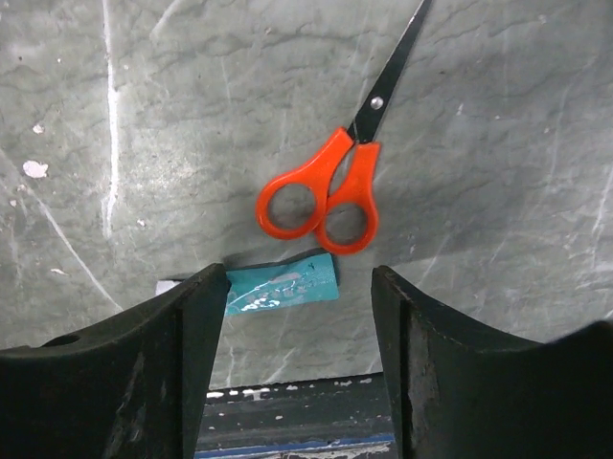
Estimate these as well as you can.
1. How far from the camera would you say the teal sachet at (283, 286) is? Give it in millimetres. Leave out the unit.
155
2. If you measured straight from the teal sachet at (283, 286) to the spot at (114, 338) with a ruler, what would you get? Give it in millimetres. Leave out the unit.
82
3. Less than 200 millimetres between the lens and the spot at (98, 194)?
yes
4. Which is the far one, the spot at (400, 317) or the spot at (395, 180)?
spot at (395, 180)
5. Quick one: the spot at (201, 74) nearer the lens than the spot at (114, 338)?
no
6. Camera-to-spot at (218, 68) range? Give it in millimetres. Leave out the unit.
112
7. Determine the distance from the spot at (395, 180) to the spot at (201, 74). Give it in millimetres. Leave out the unit.
73
